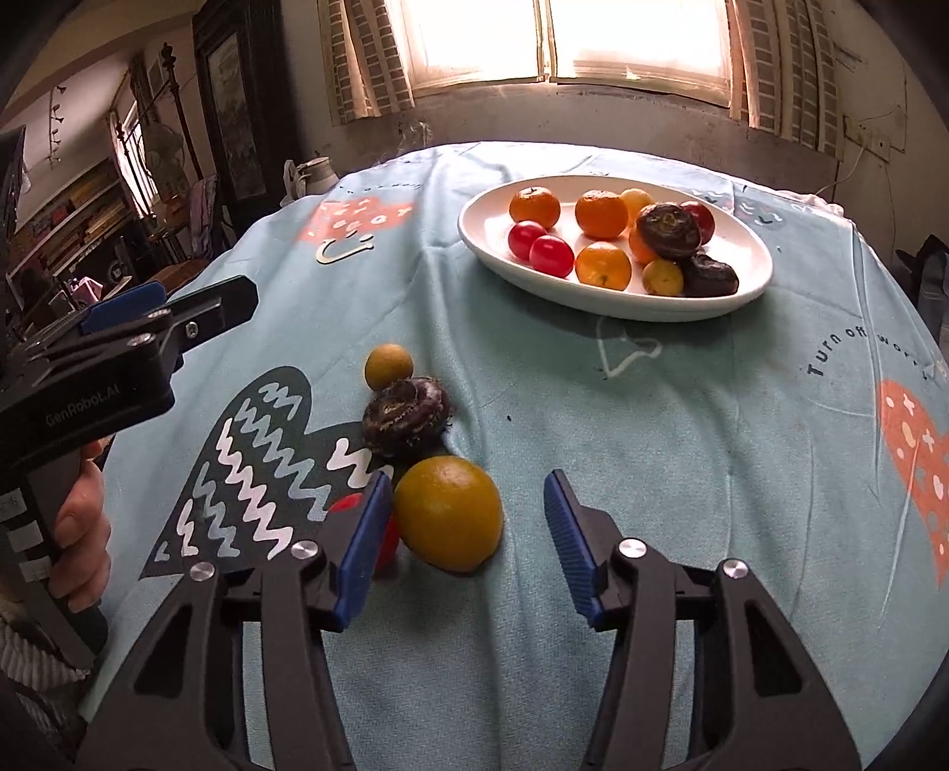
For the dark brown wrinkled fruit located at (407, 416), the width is four centimetres.
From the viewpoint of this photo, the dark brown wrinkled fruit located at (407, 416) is sixteen centimetres away.
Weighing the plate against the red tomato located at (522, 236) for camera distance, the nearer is the red tomato.
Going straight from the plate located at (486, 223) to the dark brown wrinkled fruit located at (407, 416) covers twenty-one centimetres.
